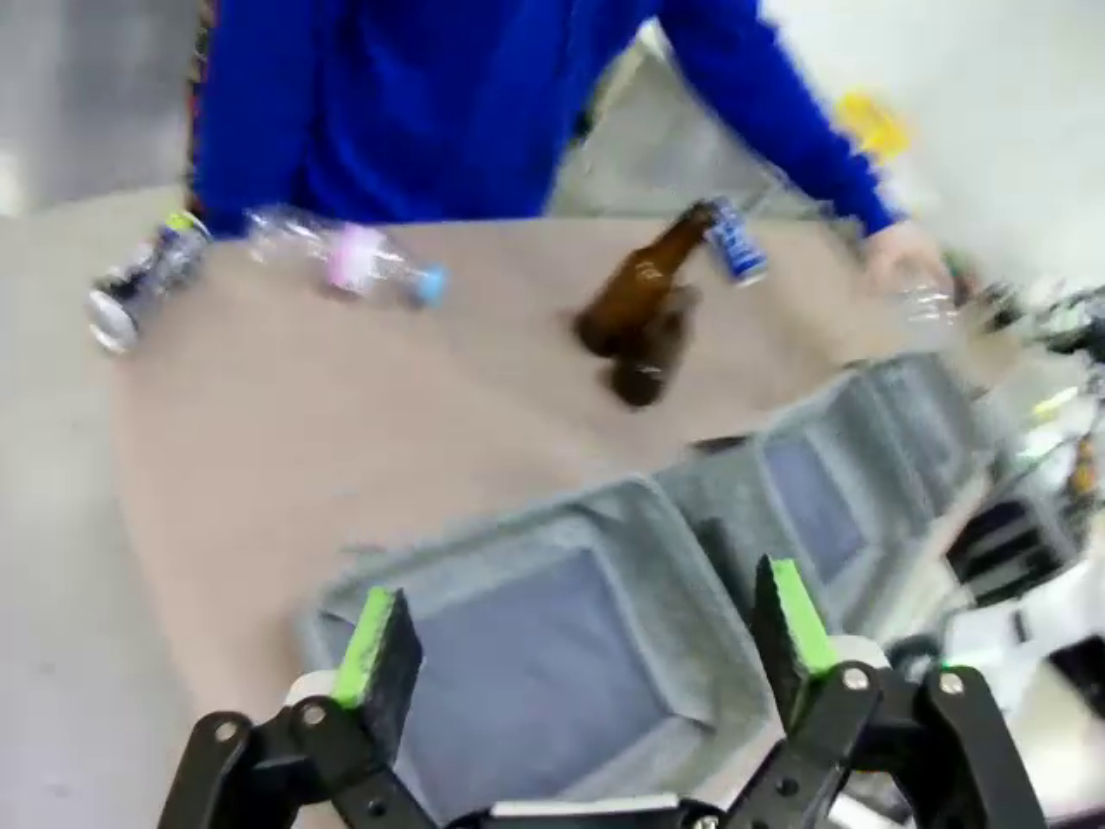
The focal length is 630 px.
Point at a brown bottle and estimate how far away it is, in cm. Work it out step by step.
Pixel: (631, 297)
Endpoints: (627, 259), (667, 292)
Span in the image = √((667 − 627)² + (292 − 259)²) = 52 px
True span ≈ 4.7 cm
Distance = focal length × true span / span in the image = 630 × 4.7 / 52 = 56.9 cm
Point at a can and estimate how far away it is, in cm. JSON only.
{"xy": [125, 297], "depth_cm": 36.3}
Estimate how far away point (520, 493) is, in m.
0.503
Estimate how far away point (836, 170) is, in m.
0.656
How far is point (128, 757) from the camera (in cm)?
84.9
